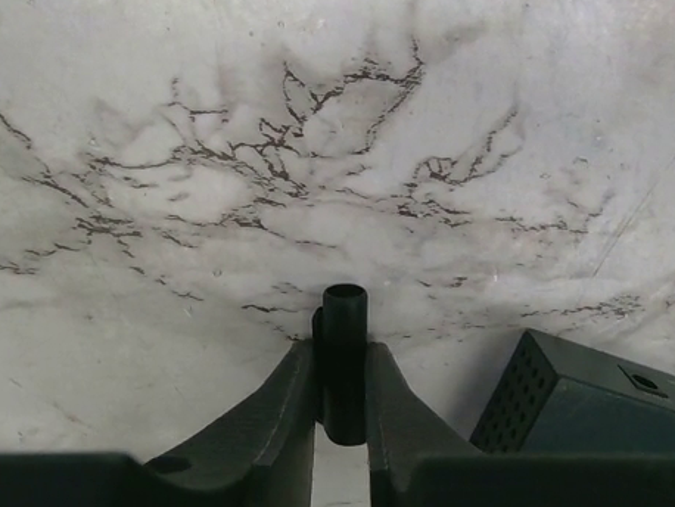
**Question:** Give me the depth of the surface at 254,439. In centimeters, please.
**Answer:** Roughly 8.4 centimeters.

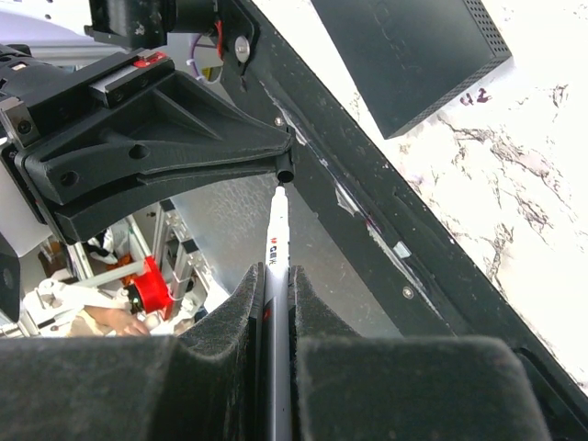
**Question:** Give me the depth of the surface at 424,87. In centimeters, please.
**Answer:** Roughly 25.3 centimeters.

